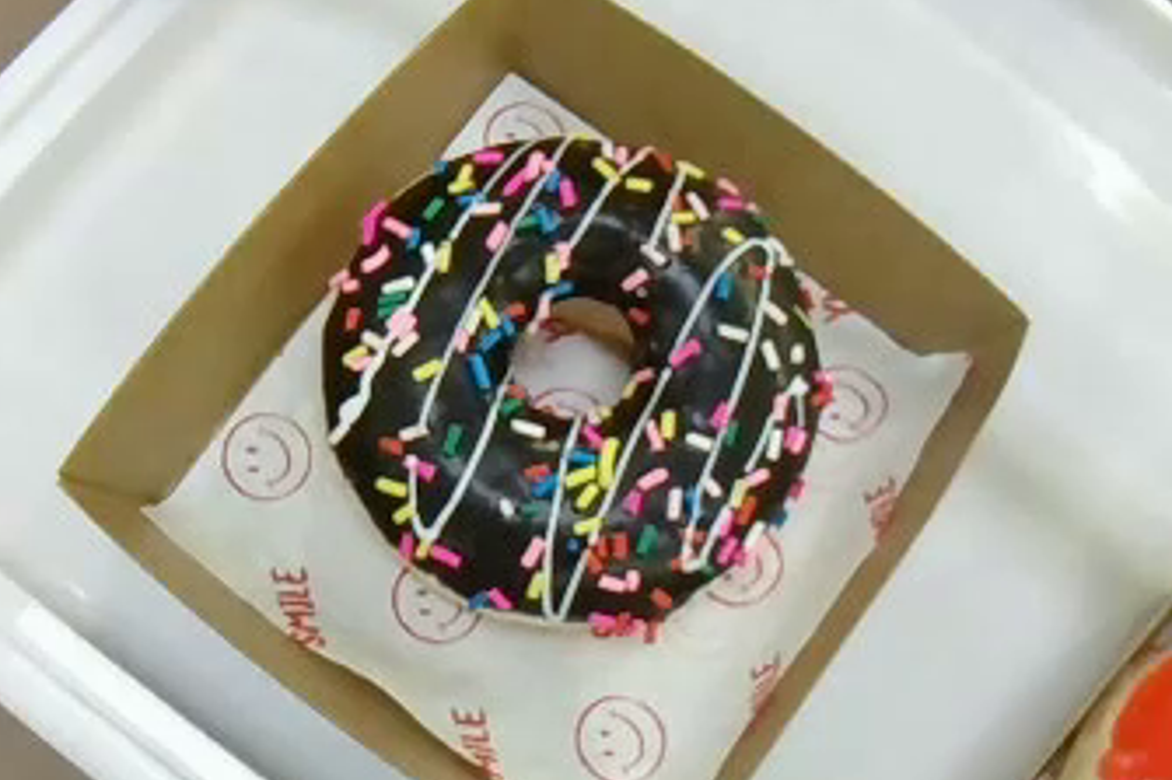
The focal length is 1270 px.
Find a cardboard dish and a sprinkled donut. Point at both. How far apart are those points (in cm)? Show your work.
Cardboard dish: at (533, 19), depth ≈ 24.5 cm
Sprinkled donut: at (554, 515), depth ≈ 21.4 cm
Difference across the image ≈ 10.3 cm
Depth difference = 24.5 − 21.4 = 3.1 cm
Total distance = √(difference across the image² + depth difference²) = √(10.3² + 3.1²) = 10.8 cm
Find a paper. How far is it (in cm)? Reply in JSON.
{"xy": [603, 732], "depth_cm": 23.0}
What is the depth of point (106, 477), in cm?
22.0
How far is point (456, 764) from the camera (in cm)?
22.8
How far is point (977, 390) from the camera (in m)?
0.239
